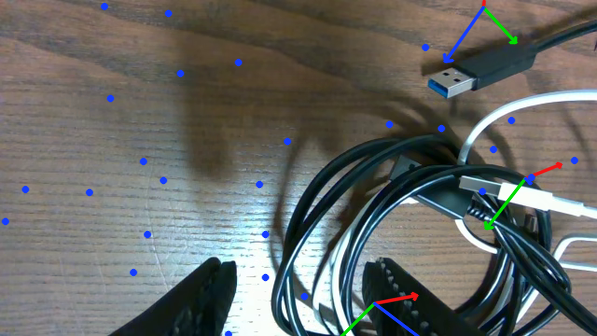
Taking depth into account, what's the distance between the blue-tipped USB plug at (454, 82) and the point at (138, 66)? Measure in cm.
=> 11.8
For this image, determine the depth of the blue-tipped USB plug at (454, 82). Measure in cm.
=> 11.5
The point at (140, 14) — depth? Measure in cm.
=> 10.6
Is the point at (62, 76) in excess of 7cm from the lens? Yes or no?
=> yes
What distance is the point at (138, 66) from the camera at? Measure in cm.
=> 11.0
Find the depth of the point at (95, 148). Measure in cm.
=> 11.5
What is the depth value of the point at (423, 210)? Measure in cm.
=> 14.1
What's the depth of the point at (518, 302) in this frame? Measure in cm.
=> 14.4
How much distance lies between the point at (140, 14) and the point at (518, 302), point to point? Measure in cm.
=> 20.3
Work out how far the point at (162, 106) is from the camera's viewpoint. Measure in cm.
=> 11.4
